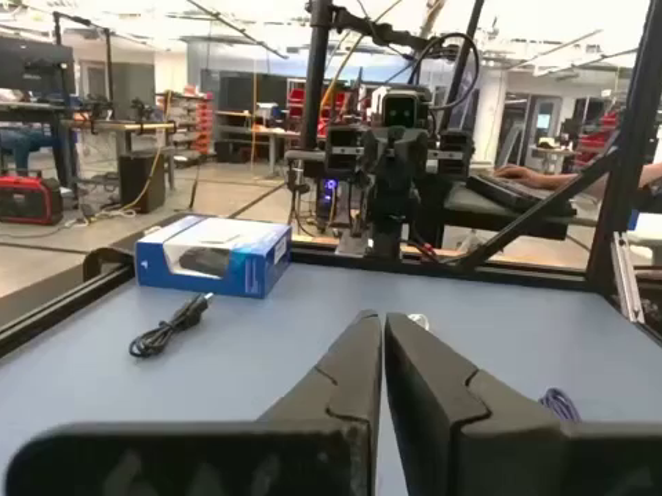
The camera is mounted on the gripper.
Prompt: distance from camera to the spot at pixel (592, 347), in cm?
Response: 55.3 cm

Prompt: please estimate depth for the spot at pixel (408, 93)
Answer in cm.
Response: 57.6 cm

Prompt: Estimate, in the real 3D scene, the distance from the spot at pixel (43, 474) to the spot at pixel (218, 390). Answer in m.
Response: 0.419 m

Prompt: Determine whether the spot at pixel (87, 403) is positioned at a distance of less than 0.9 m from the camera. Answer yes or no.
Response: yes

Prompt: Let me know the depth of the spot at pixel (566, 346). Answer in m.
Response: 0.552 m

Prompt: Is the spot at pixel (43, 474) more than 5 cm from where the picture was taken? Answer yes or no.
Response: no

